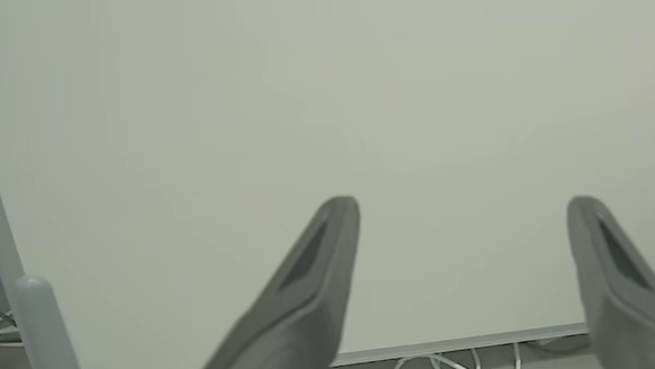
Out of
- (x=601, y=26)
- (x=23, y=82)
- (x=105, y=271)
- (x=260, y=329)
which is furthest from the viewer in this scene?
(x=105, y=271)

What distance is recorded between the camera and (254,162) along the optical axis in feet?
2.252

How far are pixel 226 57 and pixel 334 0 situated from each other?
132mm

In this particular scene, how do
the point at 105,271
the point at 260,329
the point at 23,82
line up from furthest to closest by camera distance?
1. the point at 105,271
2. the point at 23,82
3. the point at 260,329

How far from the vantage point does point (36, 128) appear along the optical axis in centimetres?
68.4

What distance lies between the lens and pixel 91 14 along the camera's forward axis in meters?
0.633

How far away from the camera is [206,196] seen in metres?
0.707

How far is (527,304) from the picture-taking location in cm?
75.3

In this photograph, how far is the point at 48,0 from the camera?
2.069 ft

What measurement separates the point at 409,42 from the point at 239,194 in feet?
0.885

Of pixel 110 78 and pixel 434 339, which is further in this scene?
pixel 434 339

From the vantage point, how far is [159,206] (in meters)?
0.714

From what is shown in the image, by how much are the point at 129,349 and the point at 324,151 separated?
1.215 feet

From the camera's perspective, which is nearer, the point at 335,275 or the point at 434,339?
the point at 335,275

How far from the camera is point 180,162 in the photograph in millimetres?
691

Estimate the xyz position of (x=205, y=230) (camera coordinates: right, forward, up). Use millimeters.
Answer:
(-140, 723, -54)

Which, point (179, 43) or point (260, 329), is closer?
point (260, 329)

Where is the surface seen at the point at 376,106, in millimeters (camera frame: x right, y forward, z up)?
(58, 651, 92)

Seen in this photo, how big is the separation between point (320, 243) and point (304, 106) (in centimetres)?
56.8

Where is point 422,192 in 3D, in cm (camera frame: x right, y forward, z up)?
(11.9, 69.1, -1.0)

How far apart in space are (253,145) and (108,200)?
0.178 m

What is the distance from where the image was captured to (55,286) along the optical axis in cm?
76.3

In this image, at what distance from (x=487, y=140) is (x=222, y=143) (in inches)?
12.22
